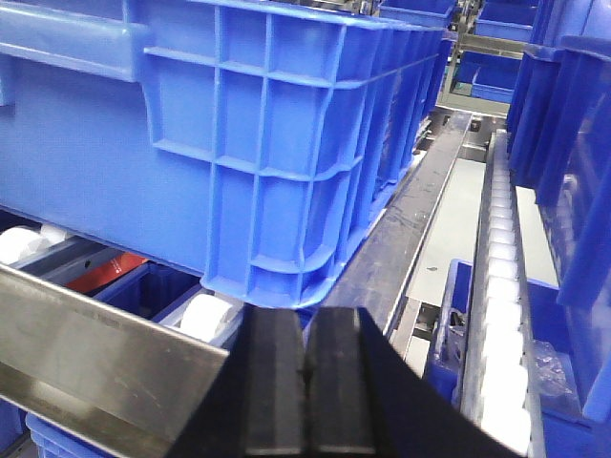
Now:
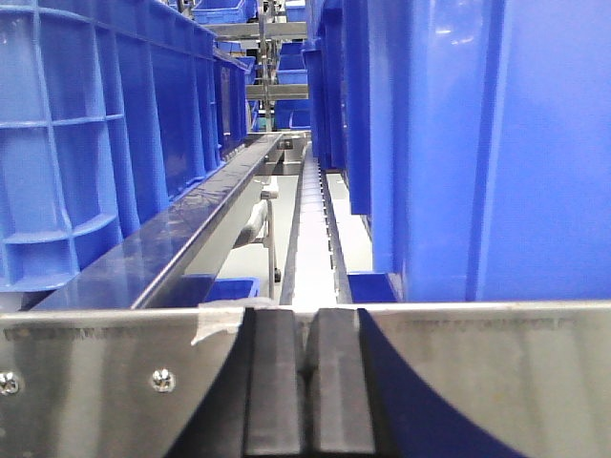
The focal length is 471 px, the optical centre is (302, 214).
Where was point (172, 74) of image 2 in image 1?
[402, 88]
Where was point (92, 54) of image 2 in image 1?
[356, 109]
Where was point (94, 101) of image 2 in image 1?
[346, 152]
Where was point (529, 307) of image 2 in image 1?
out of view
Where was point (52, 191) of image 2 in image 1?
[296, 231]
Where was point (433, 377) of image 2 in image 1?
out of view
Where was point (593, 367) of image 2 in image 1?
out of view
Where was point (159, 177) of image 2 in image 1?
[367, 197]
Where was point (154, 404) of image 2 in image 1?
out of view
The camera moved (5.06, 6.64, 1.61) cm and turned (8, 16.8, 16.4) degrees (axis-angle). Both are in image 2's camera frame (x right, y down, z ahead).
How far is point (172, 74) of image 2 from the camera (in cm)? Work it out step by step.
In image 1: (402, 88)
Lens distortion: small
Corrected for the turn = (402, 88) rotated by (-8, -16.8, -16.4) degrees = (234, 154)
Shift in y = 154 - 74 = 80 px
Pixels from centre = 154 - 214 = -60 px
Depth = (focal length × move down - pixels from centre × move ahead) / shift = (471 × 6.64 - (-60) × 1.61) / 80 = (3127.44 - (-96.6)) / 80 = 3224.04 / 80 = 40.3 cm
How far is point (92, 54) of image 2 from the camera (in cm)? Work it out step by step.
In image 1: (356, 109)
Lens distortion: small
Corrected for the turn = (356, 109) rotated by (-8, -16.8, -16.4) degrees = (196, 184)
Shift in y = 184 - 54 = 130 px
Pixels from centre = 184 - 214 = -30 px
Depth = (focal length × move down - pixels from centre × move ahead) / shift = (471 × 6.64 - (-30) × 1.61) / 130 = (3127.44 - (-48.3)) / 130 = 3175.74 / 130 = 24.4 cm
